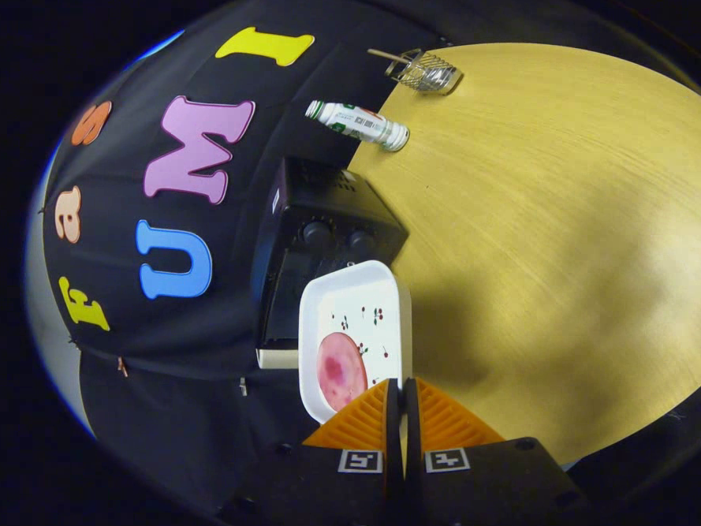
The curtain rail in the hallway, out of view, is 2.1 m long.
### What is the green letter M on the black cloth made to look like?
The letter M is purple, not green, and it is just a plain chunky cut-out letter.

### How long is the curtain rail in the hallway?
2.1 m

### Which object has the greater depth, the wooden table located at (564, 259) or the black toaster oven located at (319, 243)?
The black toaster oven is the more distant one.

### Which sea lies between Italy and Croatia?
The Adriatic Sea

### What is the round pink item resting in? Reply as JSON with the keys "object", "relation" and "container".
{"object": "round pink item", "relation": "in", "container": "white tray"}

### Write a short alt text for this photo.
Gripper holding a white tray by a wooden table

